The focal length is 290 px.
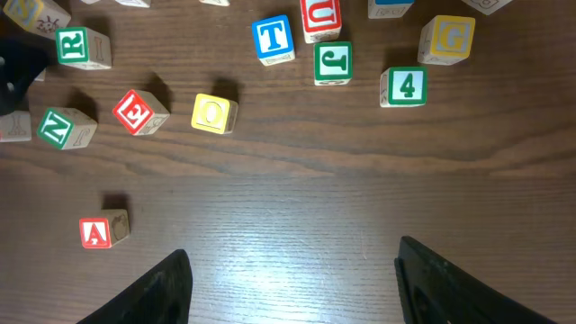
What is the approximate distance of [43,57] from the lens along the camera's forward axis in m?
0.279

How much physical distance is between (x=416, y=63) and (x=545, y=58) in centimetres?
10.7

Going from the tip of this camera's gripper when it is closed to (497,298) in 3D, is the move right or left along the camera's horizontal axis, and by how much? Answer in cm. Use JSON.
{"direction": "right", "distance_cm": 4.3}

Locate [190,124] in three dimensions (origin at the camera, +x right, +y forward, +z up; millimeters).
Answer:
(-92, 284, 35)

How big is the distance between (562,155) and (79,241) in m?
0.477

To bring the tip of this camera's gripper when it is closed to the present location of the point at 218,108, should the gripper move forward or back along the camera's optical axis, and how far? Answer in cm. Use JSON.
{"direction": "forward", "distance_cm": 15.3}

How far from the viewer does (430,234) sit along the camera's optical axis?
0.274m

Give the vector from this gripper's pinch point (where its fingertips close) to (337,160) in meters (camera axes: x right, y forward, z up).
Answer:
(0.050, 0.179, 0.035)

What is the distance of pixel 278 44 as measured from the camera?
23.7 centimetres

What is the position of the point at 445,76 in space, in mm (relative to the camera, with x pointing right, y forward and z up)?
(142, 257, 75)

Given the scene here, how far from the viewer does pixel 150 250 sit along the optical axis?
30.4 cm

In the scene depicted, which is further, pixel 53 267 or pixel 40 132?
pixel 53 267

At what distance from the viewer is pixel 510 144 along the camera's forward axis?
0.846 ft

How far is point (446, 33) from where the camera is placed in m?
0.224

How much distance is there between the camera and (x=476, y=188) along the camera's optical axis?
26.5cm

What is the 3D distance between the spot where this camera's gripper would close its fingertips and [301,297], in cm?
22.5

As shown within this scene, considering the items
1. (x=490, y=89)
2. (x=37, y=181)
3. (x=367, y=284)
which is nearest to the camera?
(x=490, y=89)

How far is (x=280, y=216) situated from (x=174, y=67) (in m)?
0.176

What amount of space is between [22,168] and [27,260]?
103 millimetres

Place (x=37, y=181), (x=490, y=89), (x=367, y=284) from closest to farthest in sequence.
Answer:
(x=490, y=89)
(x=367, y=284)
(x=37, y=181)

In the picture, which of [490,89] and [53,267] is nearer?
[490,89]

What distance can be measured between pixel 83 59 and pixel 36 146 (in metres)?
0.120

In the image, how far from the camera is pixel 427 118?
0.860ft

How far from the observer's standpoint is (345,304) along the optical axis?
0.290m

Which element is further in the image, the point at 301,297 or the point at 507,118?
the point at 301,297

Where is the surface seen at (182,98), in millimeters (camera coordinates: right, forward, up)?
(-99, 281, 60)

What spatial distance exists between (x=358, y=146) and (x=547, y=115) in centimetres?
16.4
